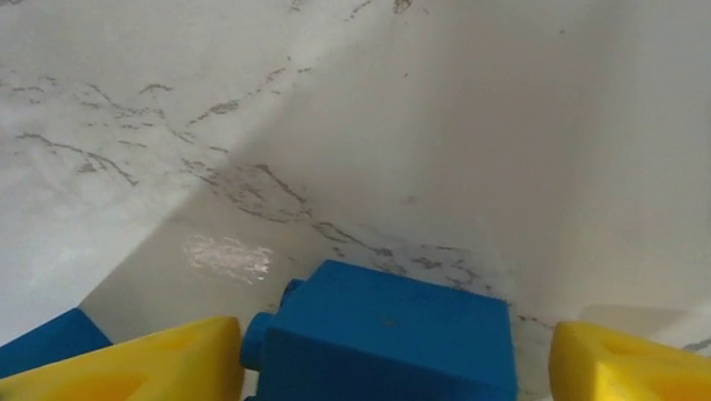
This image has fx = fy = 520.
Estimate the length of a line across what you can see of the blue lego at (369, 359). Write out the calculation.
Physical span ≈ 4.3 cm
Edge pixels: (242, 359), (513, 359)
Span in pixels = 513 - 242 = 271 px
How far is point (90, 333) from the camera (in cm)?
11.6
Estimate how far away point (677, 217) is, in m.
0.095
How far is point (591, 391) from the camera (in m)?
0.076
